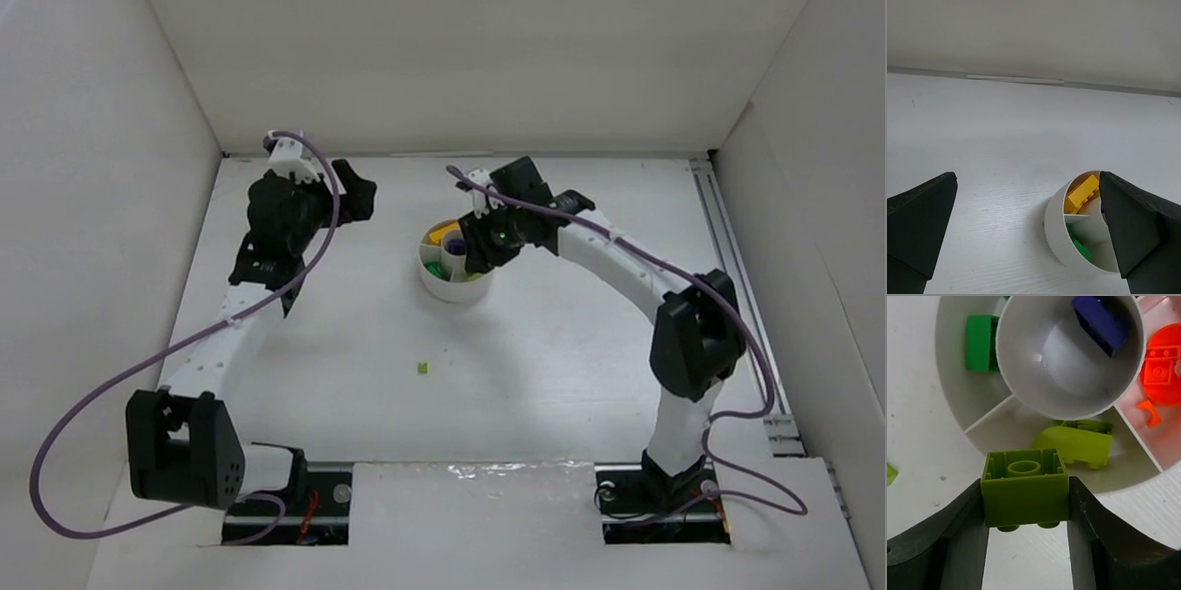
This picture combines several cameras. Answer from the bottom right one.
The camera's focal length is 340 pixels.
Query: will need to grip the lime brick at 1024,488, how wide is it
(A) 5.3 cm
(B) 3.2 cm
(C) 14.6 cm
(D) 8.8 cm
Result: (B)
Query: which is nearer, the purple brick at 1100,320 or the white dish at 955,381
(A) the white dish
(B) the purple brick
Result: (B)
